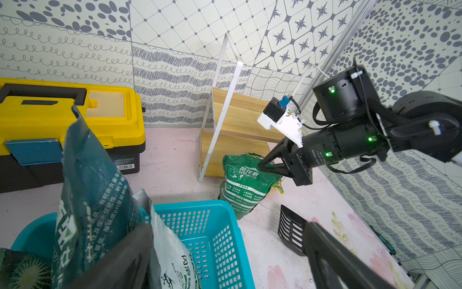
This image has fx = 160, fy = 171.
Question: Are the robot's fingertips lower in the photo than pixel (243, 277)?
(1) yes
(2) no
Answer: 2

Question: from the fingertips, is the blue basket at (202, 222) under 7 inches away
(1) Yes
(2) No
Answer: 2

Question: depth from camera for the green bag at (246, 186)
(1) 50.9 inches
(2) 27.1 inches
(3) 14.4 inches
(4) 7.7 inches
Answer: 3

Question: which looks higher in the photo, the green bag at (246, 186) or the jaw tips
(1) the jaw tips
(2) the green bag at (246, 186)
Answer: 2

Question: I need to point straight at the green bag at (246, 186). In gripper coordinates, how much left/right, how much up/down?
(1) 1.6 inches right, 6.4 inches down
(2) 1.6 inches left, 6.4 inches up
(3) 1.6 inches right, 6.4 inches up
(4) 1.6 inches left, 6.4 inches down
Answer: 1

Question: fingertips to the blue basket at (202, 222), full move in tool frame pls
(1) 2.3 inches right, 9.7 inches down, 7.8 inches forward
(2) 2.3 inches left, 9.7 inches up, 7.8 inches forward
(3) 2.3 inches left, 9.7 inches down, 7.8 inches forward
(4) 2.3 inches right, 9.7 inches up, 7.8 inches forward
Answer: 3

